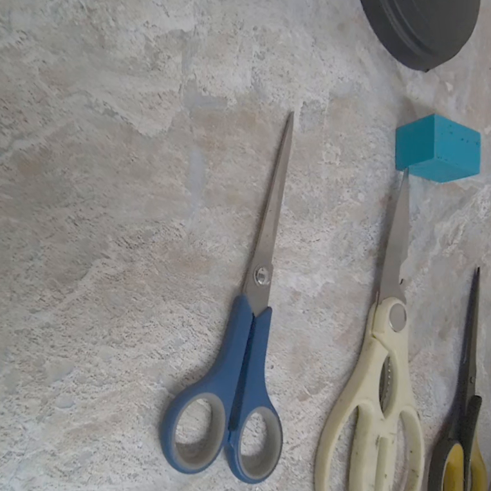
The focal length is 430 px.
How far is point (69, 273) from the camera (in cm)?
16.7
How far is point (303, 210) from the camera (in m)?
0.228
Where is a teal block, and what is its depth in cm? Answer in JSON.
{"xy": [437, 145], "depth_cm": 24.7}
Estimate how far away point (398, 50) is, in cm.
26.1
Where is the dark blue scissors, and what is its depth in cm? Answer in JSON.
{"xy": [231, 389], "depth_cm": 19.4}
